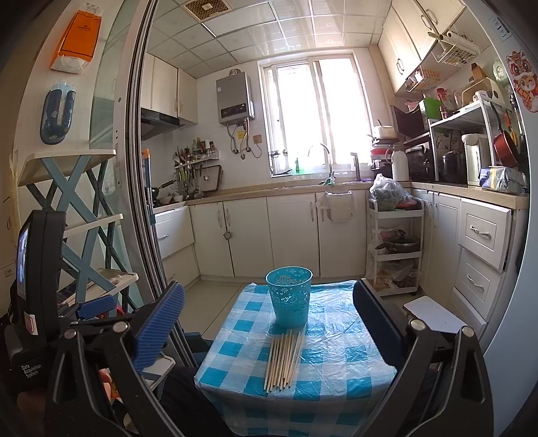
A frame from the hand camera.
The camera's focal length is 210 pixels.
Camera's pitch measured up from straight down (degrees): 81
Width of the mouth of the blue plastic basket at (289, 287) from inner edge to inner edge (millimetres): 121
